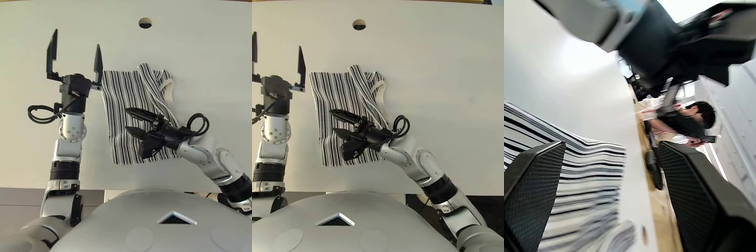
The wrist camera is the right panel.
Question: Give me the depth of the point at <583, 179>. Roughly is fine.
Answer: 9 inches

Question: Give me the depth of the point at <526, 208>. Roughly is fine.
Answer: 2 inches

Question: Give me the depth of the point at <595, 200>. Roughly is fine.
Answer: 9 inches

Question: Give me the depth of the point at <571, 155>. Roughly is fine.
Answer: 8 inches

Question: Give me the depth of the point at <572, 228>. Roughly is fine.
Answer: 7 inches

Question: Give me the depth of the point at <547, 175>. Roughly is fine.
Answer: 3 inches

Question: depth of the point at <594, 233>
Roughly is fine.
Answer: 8 inches

